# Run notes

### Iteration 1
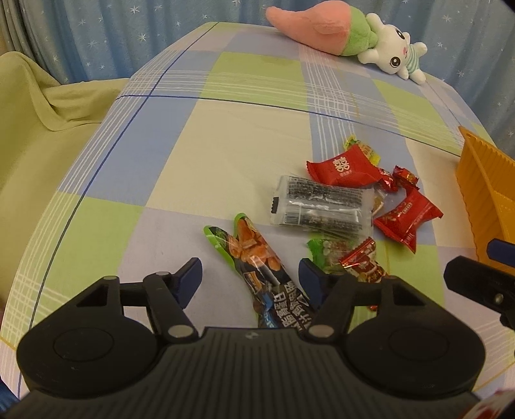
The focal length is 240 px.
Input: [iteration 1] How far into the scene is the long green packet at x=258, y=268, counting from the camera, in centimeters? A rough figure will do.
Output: 16

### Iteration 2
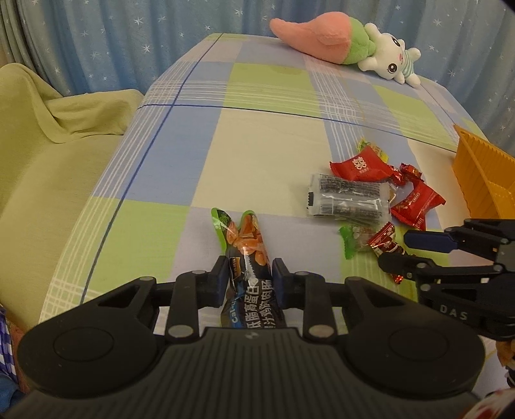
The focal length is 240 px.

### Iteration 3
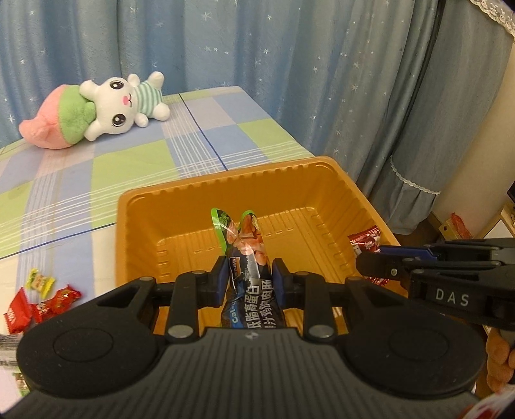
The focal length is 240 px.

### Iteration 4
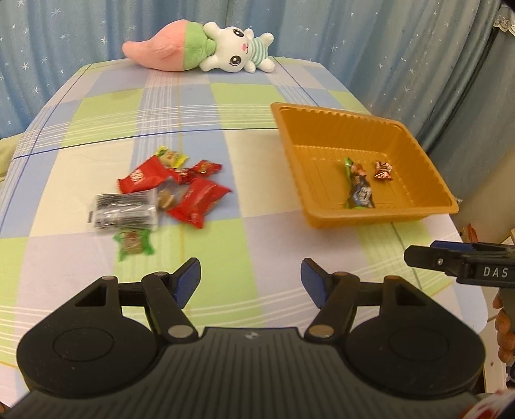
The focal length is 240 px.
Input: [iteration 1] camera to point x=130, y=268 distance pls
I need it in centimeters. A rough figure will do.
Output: 17
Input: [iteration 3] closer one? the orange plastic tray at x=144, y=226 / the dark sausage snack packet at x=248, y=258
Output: dark sausage snack packet
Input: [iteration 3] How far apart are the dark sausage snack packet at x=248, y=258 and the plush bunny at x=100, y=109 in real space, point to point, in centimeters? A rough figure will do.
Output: 44
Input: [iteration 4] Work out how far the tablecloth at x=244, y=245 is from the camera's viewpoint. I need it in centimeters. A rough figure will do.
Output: 27
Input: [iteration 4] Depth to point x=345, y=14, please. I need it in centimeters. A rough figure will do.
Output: 64
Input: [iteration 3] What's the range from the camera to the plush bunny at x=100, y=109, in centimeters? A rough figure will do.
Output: 38
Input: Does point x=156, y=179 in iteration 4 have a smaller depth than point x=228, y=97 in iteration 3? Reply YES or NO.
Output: YES
